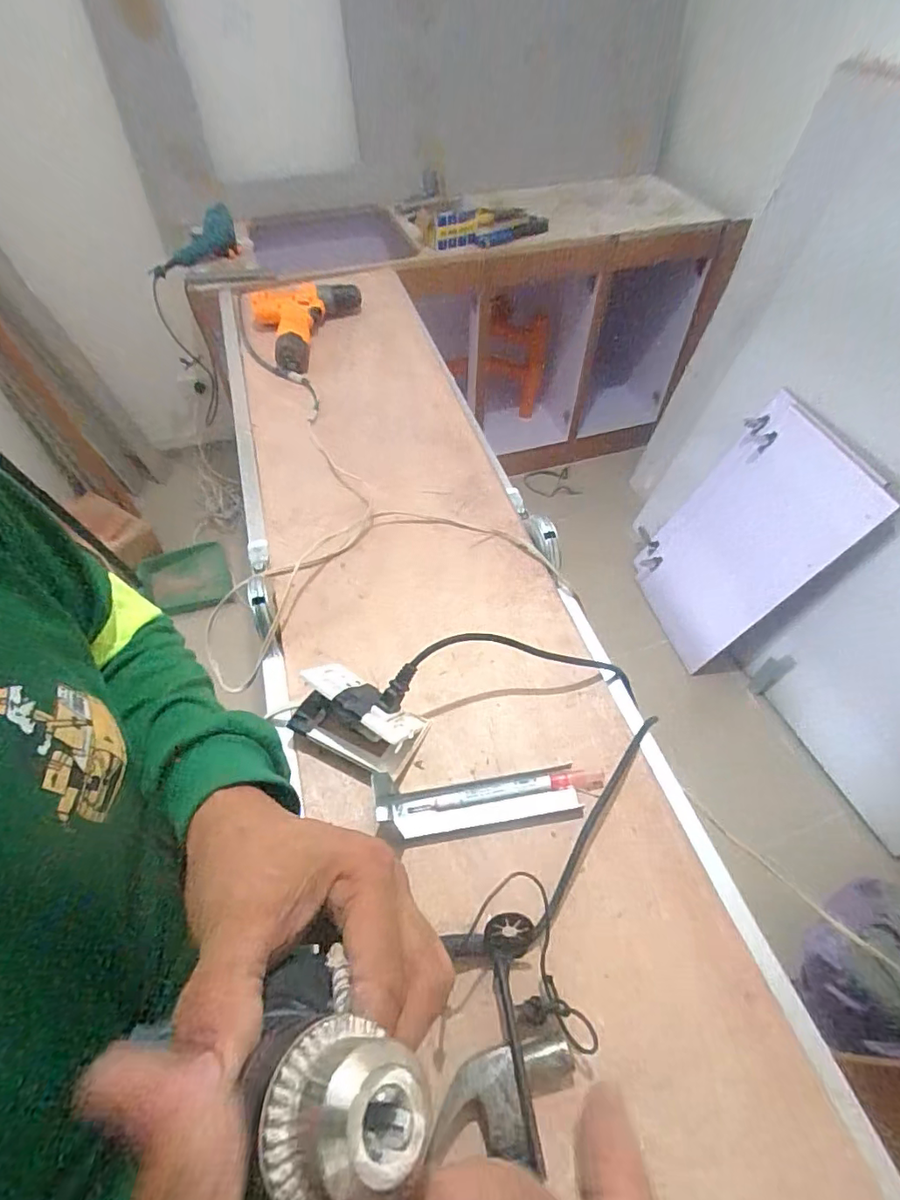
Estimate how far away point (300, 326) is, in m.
0.878
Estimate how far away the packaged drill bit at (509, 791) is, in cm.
46.7
